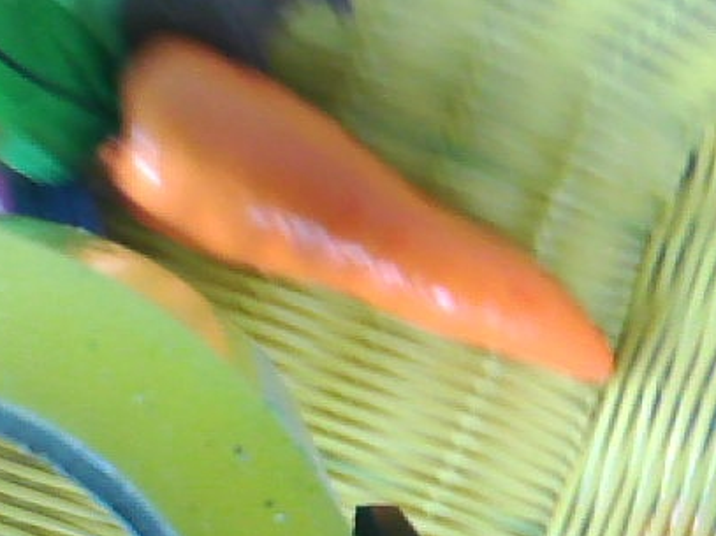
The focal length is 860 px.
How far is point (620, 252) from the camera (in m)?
0.24
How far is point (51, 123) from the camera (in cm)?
19.2
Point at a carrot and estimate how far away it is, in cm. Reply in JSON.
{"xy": [224, 160], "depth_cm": 19.3}
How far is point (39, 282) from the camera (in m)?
0.08
